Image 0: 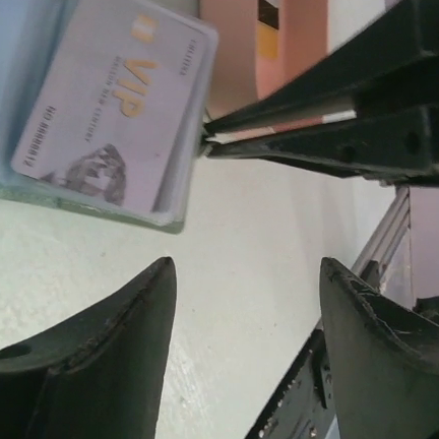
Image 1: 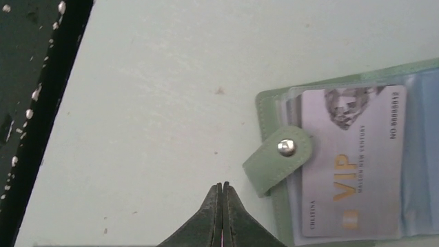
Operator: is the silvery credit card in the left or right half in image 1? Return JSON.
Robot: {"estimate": "right"}
